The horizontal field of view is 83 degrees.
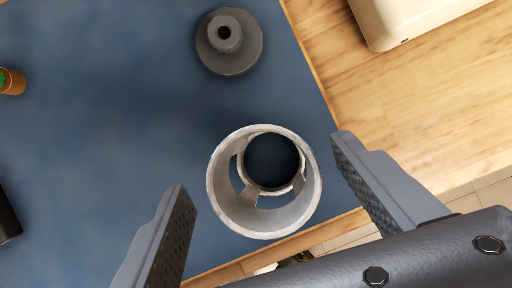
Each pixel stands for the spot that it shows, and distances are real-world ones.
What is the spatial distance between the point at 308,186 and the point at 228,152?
0.051 meters

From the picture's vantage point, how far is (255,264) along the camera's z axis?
0.931 ft

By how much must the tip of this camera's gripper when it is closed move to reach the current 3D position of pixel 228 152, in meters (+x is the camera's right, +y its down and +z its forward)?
(-0.019, -0.011, 0.020)

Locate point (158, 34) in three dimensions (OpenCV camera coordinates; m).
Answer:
(-0.092, -0.103, 0.271)

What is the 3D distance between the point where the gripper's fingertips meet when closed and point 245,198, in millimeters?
56

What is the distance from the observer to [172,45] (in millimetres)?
271

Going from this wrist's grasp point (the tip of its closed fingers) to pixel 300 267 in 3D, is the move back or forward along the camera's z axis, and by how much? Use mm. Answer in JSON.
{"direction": "back", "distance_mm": 90}

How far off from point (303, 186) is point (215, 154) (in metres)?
0.070

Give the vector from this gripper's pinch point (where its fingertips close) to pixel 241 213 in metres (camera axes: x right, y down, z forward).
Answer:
(-0.011, 0.024, 0.016)

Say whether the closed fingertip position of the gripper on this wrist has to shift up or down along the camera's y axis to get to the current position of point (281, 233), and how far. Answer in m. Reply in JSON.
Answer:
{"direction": "down", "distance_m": 0.029}

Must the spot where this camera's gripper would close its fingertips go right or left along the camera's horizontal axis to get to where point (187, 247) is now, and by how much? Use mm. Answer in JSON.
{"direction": "left", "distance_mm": 33}

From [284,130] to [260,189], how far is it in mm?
119

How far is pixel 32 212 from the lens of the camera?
289 millimetres

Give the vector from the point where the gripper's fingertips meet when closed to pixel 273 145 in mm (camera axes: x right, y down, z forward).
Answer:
(14, -15, 114)

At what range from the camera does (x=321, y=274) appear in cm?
5.8

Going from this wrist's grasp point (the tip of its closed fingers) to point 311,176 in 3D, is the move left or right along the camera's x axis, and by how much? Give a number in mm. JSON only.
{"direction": "right", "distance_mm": 29}

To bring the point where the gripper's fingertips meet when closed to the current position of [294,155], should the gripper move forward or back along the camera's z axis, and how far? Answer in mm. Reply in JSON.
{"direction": "forward", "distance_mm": 113}

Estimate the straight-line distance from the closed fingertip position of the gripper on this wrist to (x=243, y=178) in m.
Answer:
0.099

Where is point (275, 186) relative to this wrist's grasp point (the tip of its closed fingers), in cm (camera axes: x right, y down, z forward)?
(1.6, 2.3, 11.5)

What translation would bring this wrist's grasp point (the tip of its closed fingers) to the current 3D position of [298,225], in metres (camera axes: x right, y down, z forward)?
(0.019, 0.025, -0.008)
